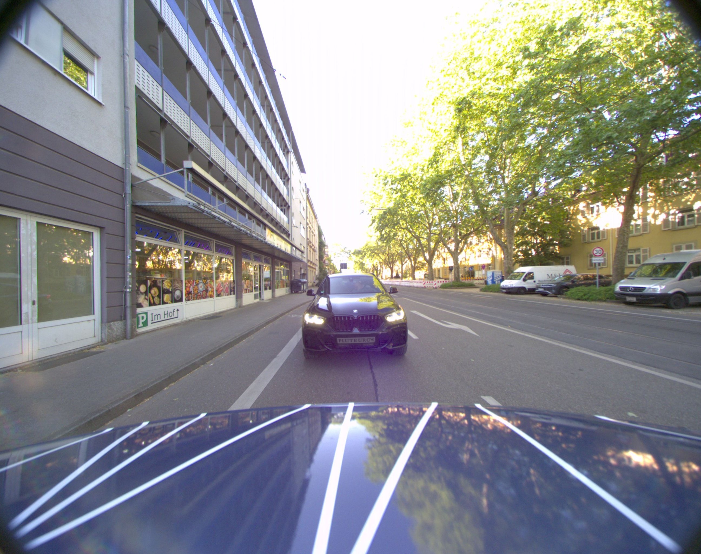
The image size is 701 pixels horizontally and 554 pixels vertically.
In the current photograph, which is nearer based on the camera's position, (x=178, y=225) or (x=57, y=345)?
(x=57, y=345)

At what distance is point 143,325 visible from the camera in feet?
20.7

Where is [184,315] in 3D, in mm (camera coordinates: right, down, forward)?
(-5449, 1171, 7993)

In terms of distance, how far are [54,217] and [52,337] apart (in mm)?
2105

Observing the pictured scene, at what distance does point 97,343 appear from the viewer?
5.10m

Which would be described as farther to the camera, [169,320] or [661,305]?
[661,305]

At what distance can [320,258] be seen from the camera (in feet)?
191

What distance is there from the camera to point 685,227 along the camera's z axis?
20.1 metres

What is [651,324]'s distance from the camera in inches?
306

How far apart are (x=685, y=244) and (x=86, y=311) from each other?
35.9m

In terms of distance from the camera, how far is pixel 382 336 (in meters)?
4.16

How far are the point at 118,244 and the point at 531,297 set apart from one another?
23.2m

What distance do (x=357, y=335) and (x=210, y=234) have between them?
7.53m

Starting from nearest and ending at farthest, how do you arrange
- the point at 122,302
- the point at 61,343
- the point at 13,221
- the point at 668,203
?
the point at 13,221, the point at 61,343, the point at 122,302, the point at 668,203

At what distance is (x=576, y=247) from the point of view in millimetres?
29271

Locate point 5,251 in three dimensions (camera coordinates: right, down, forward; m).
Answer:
(-5.32, -0.42, 3.78)

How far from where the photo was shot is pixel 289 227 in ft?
80.2

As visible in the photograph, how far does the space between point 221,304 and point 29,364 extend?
651cm

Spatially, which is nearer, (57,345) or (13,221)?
(13,221)

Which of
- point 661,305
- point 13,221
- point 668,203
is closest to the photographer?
point 13,221

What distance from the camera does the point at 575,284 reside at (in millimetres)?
17189

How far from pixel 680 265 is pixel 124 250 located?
20.6 metres

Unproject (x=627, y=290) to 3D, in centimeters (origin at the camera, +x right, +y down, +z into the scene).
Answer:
(1329, 50, 1187)
